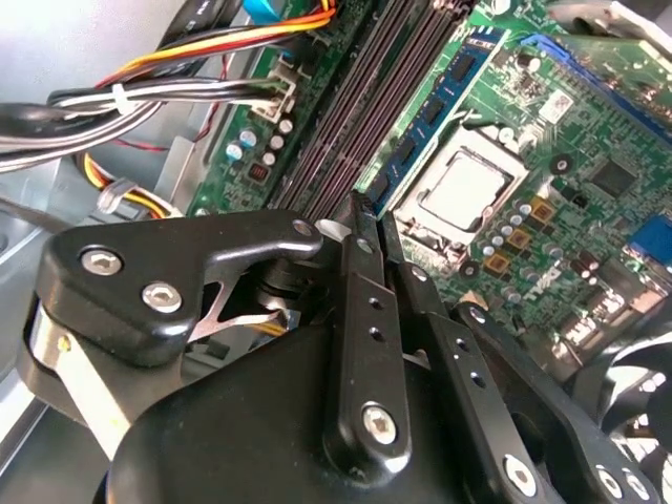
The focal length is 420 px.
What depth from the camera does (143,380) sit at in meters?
0.070

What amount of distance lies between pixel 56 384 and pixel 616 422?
226mm

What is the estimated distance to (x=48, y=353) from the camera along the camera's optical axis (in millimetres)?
76

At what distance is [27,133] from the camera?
133 millimetres

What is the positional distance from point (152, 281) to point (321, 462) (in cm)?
4.3

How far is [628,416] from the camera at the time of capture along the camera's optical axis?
0.626 feet

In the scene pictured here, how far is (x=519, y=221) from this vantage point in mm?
220

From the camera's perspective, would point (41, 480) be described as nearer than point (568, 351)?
Yes

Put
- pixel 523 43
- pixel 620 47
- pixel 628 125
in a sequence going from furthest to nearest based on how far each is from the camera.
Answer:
pixel 628 125 → pixel 523 43 → pixel 620 47

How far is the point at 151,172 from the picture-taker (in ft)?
0.732

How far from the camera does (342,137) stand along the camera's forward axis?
0.198m

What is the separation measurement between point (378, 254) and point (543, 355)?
0.197 metres

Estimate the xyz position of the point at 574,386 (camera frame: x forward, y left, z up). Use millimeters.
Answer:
(215, -125, -72)

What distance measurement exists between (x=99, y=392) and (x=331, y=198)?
15.9 centimetres

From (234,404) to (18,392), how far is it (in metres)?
0.142

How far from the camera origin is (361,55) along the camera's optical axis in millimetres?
172

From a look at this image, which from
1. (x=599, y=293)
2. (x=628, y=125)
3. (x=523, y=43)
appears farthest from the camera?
(x=599, y=293)

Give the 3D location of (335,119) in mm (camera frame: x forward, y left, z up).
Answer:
(191, 0, 59)

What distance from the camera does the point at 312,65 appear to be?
6.85 inches

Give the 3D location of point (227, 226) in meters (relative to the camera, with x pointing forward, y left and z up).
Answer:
(0.102, 0.026, 0.005)

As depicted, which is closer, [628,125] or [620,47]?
[620,47]

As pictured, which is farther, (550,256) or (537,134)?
(550,256)

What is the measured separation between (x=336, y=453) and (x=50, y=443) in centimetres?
19.9
